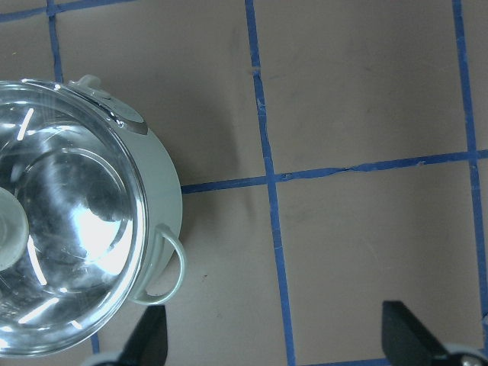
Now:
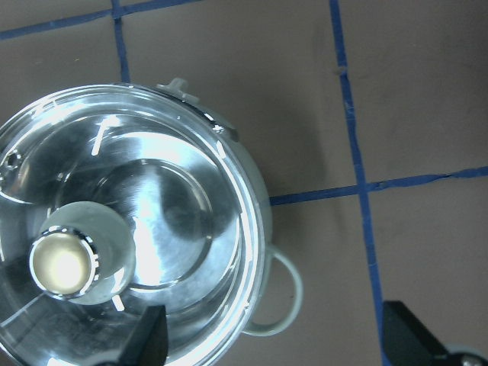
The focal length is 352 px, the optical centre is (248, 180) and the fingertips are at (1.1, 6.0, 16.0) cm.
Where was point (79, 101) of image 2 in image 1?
out of view
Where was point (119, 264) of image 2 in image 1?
[13, 238]
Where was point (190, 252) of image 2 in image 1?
[108, 232]
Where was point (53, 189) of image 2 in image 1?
out of view
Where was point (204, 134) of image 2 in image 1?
[102, 128]
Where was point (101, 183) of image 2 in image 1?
[29, 167]
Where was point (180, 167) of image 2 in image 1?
[99, 156]
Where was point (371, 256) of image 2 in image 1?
[277, 240]
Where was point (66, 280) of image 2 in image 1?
out of view
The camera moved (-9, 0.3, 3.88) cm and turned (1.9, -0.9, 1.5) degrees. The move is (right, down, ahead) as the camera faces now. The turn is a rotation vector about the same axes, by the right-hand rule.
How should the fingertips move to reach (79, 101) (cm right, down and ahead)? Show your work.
Same point in image 1: out of view, so can't triangulate
Estimated depth ≈ 27.1 cm
Right of the camera = (x − centre x) × depth ÷ focal length = (79 − 248) × 27.1 ÷ 352 = -13.0 cm
Down from the camera = (y − centre y) × depth ÷ focal length = (101 − 180) × 27.1 ÷ 352 = -6.1 cm
Offset = (right, down, depth) − fingertips = (-13.0, -6.1, 27.1) − (1.1, 6.0, 16.0) = (-14.1, -12.1, 11.1) cm
Between the fingers? no
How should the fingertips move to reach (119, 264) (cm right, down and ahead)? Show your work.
Same point in image 1: (13, 238)
Lens distortion: small
Corrected for the turn = (13, 238) rotated by (-1.9, 0.9, -1.5) degrees = (21, 255)
Parallax in x = 21 − 119 = -98 px
Pixels from centre = 21 − 248 = -227 px
Depth = (focal length × move right − pixels from centre × move ahead) ÷ parallax = (352 × (-9) − (-227) × 3.88) ÷ (-98) = (-3168 − (-880.76)) ÷ (-98) = -2287.24 ÷ (-98) = 23.3 cm
Right of the camera = (x − centre x) × depth ÷ focal length = (119 − 248) × 23.3 ÷ 352 = -8.5 cm
Down from the camera = (y − centre y) × depth ÷ focal length = (264 − 180) × 23.3 ÷ 352 = 5.6 cm
Offset = (right, down, depth) − fingertips = (-8.5, 5.6, 23.3) − (1.1, 6.0, 16.0) = (-9.6, -0.4, 7.3) cm
Between the fingers? no
